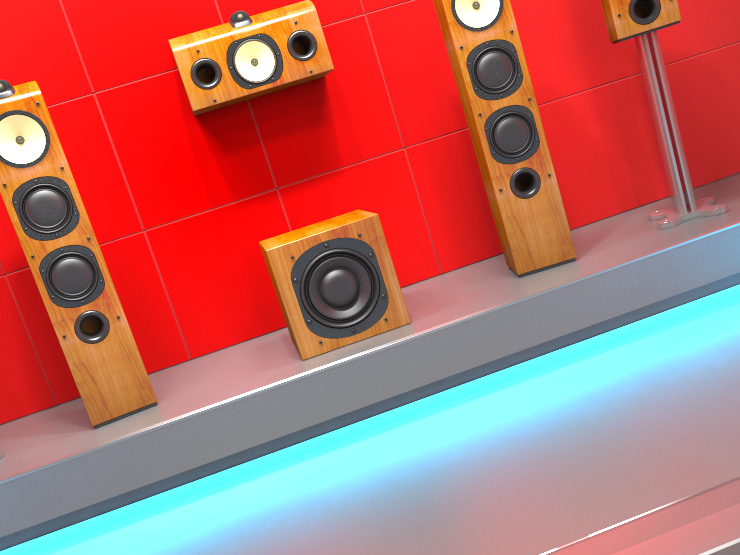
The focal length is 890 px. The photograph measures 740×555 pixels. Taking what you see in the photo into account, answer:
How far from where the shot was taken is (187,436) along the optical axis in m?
2.51

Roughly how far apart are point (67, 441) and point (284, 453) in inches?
25.4

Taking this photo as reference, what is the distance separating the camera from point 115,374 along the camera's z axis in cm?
270

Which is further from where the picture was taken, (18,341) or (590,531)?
(18,341)

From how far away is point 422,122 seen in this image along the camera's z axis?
10.9 ft

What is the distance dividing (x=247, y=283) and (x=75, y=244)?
777mm

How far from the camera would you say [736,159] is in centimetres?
358

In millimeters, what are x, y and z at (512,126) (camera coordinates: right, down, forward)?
(455, -481, 2844)

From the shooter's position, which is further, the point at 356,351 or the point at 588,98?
the point at 588,98

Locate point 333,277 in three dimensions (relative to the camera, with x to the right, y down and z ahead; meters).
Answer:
(-0.11, 0.00, 2.71)

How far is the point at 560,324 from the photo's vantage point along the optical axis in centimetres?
268

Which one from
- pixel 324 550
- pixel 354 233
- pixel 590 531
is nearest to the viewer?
pixel 590 531

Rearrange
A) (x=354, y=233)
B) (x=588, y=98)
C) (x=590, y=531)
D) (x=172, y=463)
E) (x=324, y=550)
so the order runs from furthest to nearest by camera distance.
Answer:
1. (x=588, y=98)
2. (x=354, y=233)
3. (x=172, y=463)
4. (x=324, y=550)
5. (x=590, y=531)

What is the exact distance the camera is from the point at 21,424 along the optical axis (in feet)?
10.1

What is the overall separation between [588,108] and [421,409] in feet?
4.76

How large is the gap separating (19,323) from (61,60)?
93 centimetres

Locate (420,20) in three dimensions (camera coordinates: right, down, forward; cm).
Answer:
(19, -94, 329)

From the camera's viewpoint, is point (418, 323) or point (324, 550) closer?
point (324, 550)

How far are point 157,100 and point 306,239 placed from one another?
88cm

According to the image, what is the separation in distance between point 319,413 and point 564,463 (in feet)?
2.62

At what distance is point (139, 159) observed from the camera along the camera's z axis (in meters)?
3.17

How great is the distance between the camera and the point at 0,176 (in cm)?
256

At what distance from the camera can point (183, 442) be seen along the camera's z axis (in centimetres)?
251
